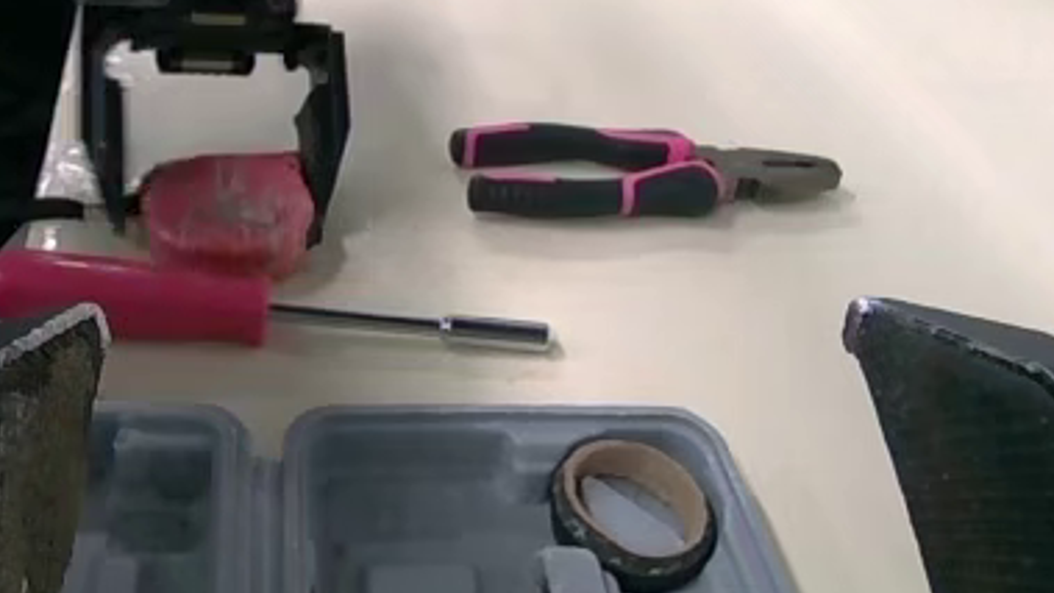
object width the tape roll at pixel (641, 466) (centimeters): 4.2
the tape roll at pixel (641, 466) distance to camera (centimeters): 28.9
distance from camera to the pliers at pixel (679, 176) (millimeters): 405
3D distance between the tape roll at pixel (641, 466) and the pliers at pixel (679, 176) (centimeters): 15.1
